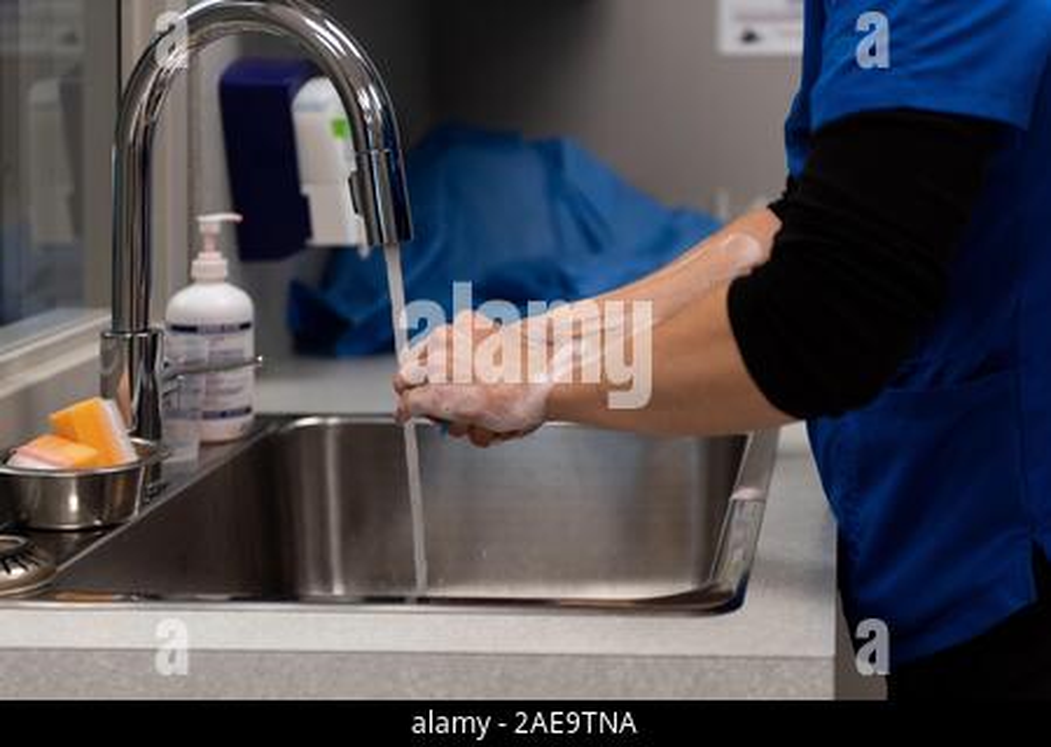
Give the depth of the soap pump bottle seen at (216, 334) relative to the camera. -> 2.48 m.
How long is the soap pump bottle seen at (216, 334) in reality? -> 0.20 m.
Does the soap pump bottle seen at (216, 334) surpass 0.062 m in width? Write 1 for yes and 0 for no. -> 1
